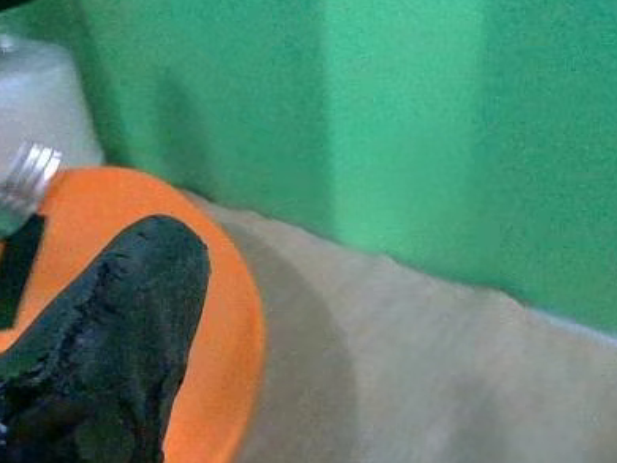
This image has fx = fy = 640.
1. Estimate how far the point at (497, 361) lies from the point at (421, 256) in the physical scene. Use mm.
approx. 73 millimetres
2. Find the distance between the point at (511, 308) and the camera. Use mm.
approx. 325 millimetres
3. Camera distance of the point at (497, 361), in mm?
approx. 302 millimetres
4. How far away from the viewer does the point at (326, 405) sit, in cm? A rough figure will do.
approx. 29 centimetres
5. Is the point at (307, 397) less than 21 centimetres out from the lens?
no
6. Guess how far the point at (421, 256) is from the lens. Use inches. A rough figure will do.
approx. 14 inches
